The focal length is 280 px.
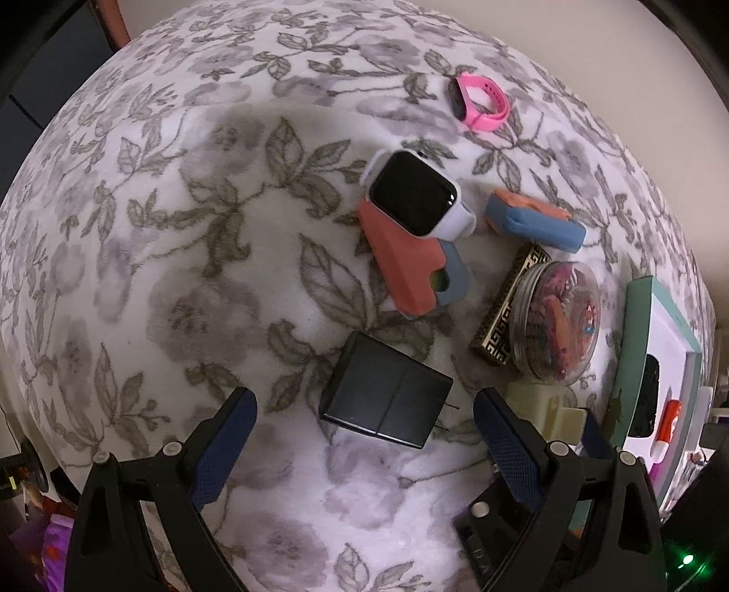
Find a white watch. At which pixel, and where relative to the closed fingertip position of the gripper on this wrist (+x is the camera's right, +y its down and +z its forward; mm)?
(417, 197), offset (25, -87, -13)

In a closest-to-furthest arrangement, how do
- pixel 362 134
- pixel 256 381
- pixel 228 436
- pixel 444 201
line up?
pixel 228 436
pixel 444 201
pixel 256 381
pixel 362 134

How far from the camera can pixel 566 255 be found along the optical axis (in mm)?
164

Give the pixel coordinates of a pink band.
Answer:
(479, 103)

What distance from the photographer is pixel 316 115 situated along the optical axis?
0.507 feet

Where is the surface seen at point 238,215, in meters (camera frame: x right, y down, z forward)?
(-0.073, -0.057, 0.145)

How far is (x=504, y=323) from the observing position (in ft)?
0.45

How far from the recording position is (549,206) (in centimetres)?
14.5

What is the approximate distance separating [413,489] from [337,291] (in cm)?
12.1

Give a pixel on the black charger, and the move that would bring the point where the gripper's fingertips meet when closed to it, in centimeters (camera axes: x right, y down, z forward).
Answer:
(385,391), offset (1.0, -0.1, -1.5)

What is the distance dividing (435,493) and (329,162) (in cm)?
21.1

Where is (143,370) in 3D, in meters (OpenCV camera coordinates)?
(-0.133, 0.035, 0.128)

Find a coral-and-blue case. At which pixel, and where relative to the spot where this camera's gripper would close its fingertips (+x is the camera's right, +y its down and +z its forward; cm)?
(410, 264), offset (2.3, -5.8, 0.0)

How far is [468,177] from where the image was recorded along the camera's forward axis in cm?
16.3

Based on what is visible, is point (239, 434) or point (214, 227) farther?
point (214, 227)

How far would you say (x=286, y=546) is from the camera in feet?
0.41

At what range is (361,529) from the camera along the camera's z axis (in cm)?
13.1

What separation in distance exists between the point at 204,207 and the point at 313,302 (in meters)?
0.09

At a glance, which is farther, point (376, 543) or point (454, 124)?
point (454, 124)

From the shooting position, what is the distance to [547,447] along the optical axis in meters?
0.07

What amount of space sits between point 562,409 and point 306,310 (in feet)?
0.51
